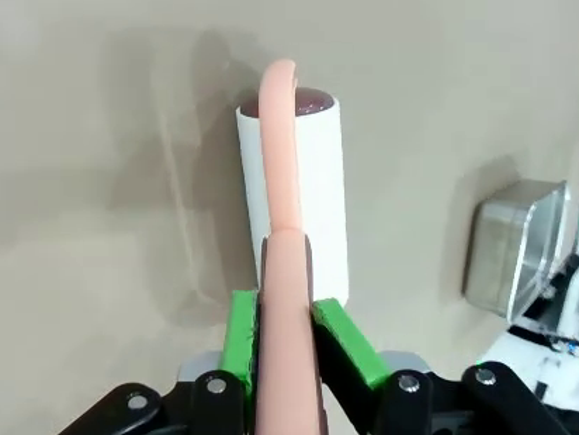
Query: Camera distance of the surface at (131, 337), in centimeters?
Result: 21.4 cm.
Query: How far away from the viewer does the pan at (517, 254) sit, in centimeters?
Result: 43.6 cm.
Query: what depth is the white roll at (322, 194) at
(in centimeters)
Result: 21.5 cm.
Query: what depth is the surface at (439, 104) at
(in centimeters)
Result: 37.0 cm.
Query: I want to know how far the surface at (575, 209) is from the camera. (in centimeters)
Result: 93.5 cm.
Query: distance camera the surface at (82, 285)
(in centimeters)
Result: 18.9 cm.
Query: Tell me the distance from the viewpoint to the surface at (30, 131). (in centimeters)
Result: 15.9 cm.
